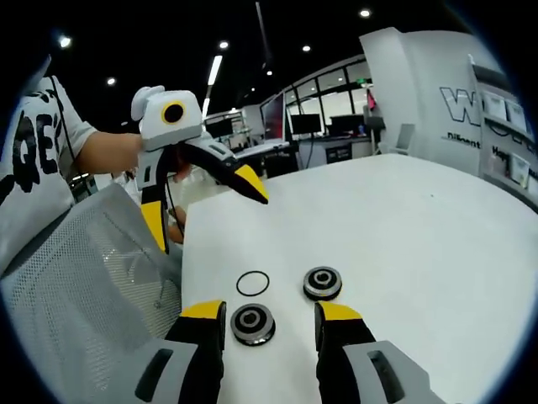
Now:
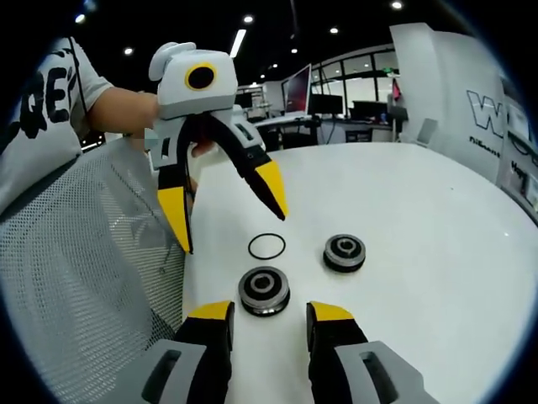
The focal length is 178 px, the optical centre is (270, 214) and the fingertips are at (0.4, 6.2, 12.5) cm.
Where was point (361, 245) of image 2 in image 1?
[337, 275]
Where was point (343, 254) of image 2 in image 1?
[320, 286]
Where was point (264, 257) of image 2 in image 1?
[250, 293]
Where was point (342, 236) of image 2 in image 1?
[319, 269]
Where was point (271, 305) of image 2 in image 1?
[260, 336]
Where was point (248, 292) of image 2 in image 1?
[238, 327]
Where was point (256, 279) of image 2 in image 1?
[244, 316]
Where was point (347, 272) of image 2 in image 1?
[326, 300]
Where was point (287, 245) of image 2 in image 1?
[271, 281]
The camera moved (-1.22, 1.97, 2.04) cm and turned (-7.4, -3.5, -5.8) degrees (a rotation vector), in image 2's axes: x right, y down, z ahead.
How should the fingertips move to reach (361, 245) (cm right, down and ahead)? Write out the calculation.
Match in image 1: (337, 275)
Lens distortion: too large to triangulate
Depth ≈ 15.7 cm
Right of the camera ≈ 9.0 cm
Down from the camera ≈ 3.0 cm
From the fingertips = (right, down, depth) - fingertips = (9.0, 3.0, 15.7) - (0.4, 6.2, 12.5) = (8.6, -3.2, 3.2) cm
Is that point where the fingertips would close? no
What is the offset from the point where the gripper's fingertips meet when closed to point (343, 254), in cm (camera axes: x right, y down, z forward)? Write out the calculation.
Match in image 1: (320, 286)
Lens distortion: small
Without the rotation = (320, 286) rotated by (7.4, 3.5, 5.8) degrees = (323, 266)
Shift in x = 323 - 343 = -20 px
Pixels from centre = 323 - 270 = 53 px
Depth = (focal length · move right - pixels from centre · move ahead) / shift = (178 · (-1.22) - 53 · 2.04) / (-20) = (-217.16 - 108.12) / (-20) = -325.28 / (-20) = 16.3 cm
Right of the camera ≈ 7.2 cm
Down from the camera ≈ 3.9 cm
From the fingertips = (right, down, depth) - fingertips = (7.2, 3.9, 16.3) - (0.4, 6.2, 12.5) = (6.8, -2.3, 3.8) cm
Is that point where the fingertips would close? no
